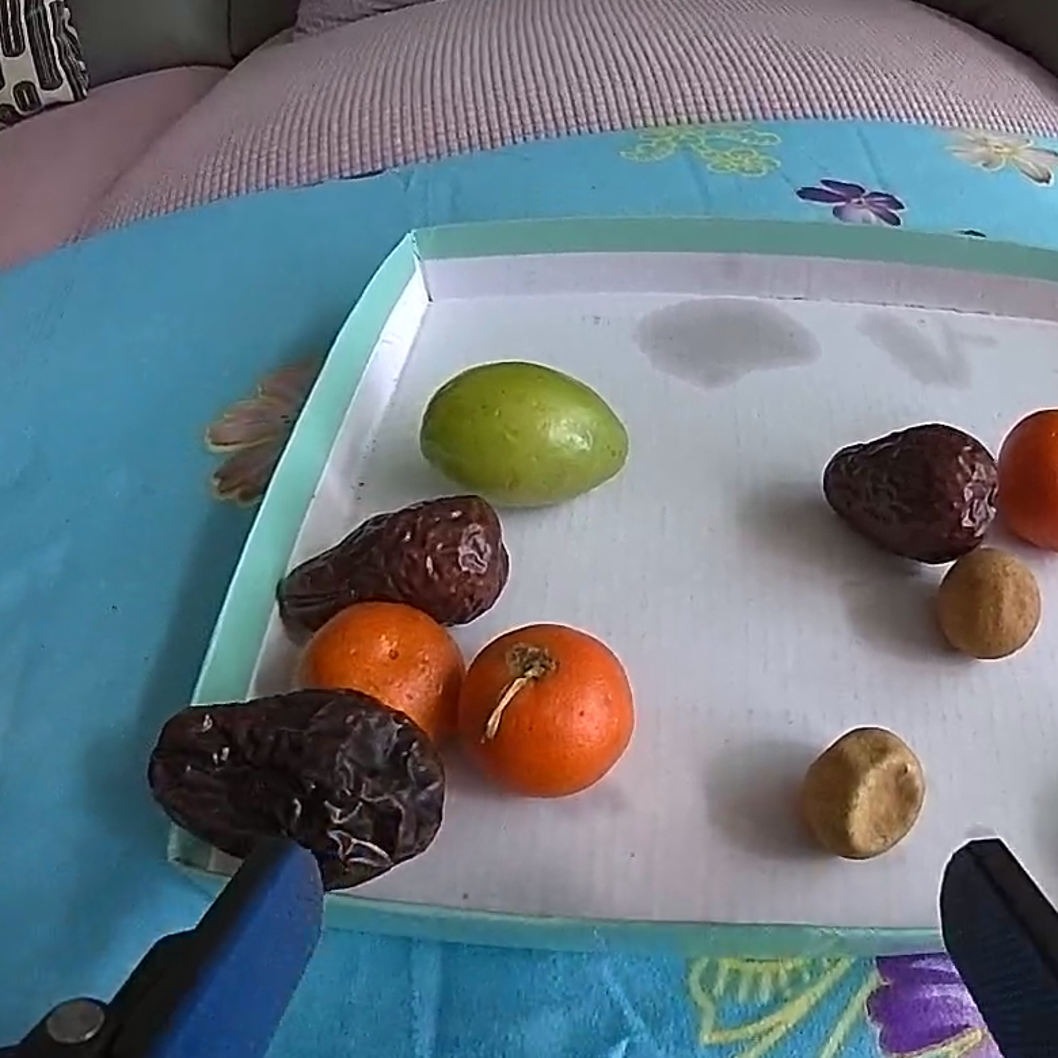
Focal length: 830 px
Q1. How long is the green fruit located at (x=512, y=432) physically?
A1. 5.3 cm.

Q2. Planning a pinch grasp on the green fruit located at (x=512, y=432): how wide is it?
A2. 3.8 cm.

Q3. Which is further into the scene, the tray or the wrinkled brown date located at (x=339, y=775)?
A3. The tray.

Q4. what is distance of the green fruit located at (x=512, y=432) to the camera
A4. 20.2 cm.

